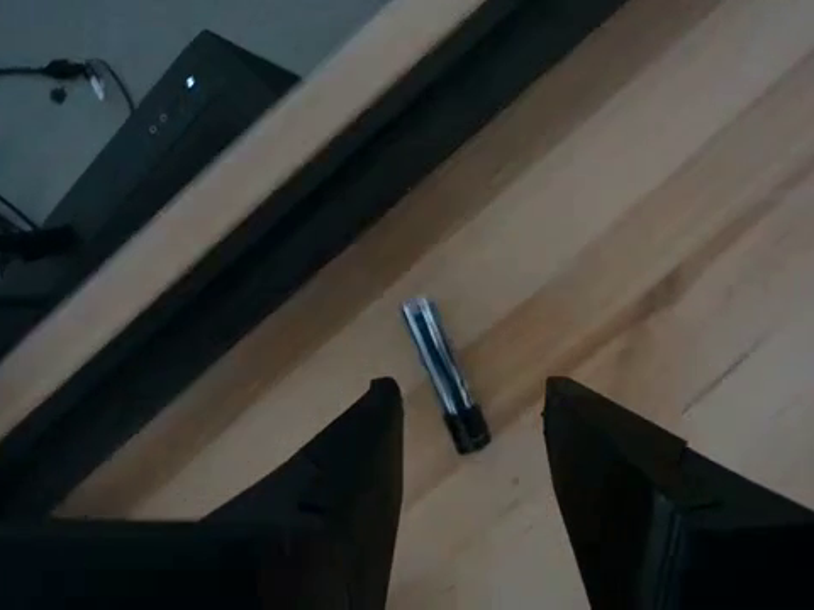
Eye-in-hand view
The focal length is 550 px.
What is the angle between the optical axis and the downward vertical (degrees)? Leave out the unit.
5

